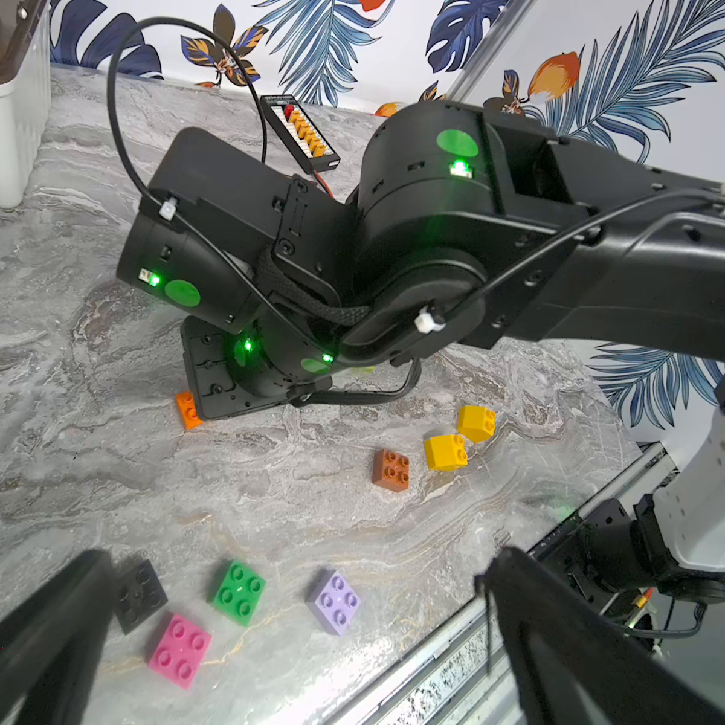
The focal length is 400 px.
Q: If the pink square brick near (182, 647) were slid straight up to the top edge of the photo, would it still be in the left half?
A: yes
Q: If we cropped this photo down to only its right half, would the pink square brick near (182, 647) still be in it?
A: no
